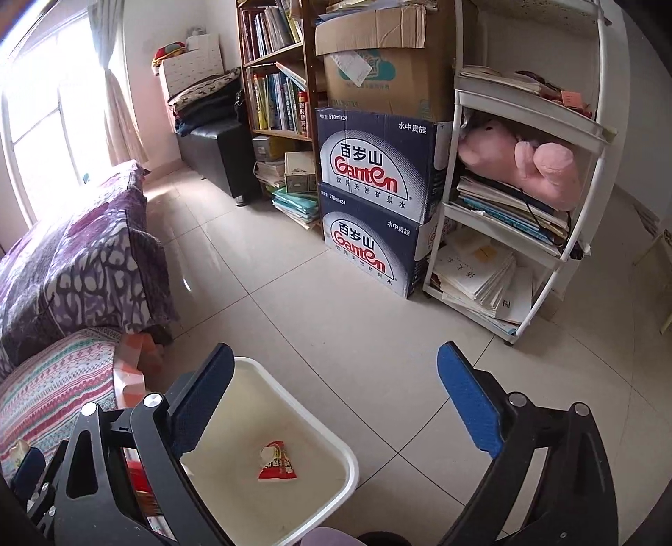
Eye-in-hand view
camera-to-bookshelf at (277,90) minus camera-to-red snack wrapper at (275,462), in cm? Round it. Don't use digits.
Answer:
thirty-nine centimetres
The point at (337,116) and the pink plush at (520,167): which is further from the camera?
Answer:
the point at (337,116)
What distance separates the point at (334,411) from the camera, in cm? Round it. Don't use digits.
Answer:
fifty centimetres
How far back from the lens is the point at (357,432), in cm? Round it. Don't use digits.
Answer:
forty-six centimetres
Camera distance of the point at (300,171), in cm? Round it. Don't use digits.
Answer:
eighty-four centimetres
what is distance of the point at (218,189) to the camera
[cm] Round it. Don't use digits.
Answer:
one hundred forty-one centimetres
